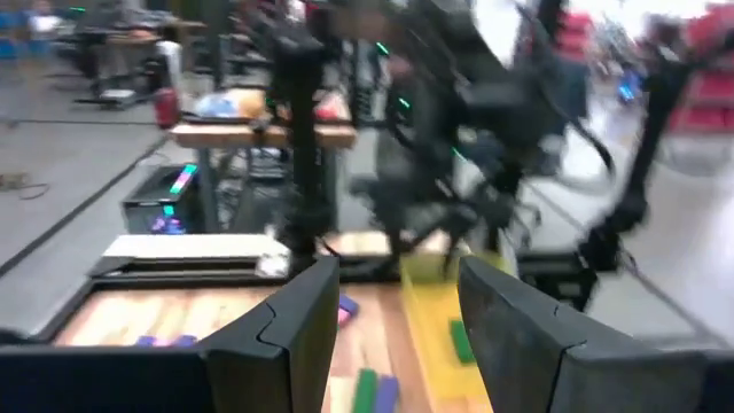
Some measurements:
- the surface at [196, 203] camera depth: 73 inches
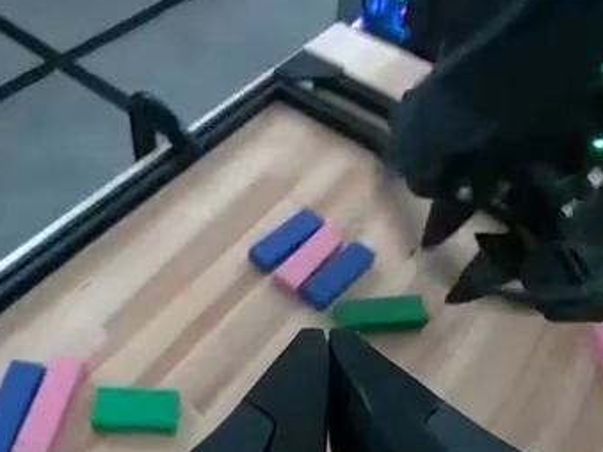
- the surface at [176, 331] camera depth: 18 inches
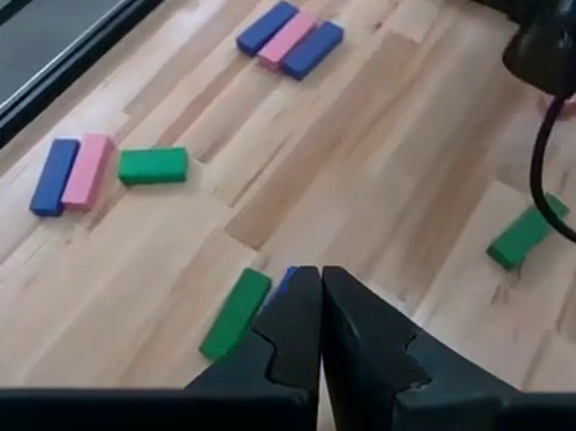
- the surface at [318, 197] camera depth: 17 inches
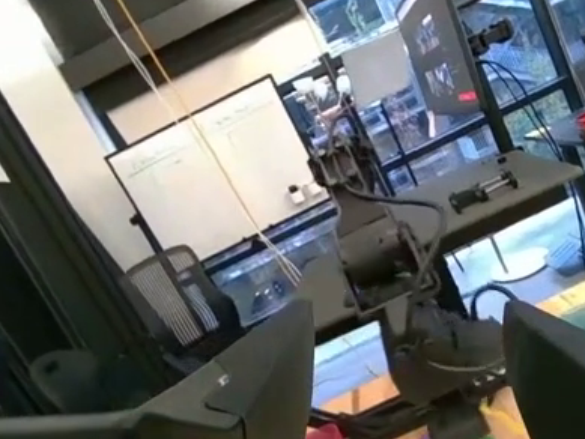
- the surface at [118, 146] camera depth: 151 inches
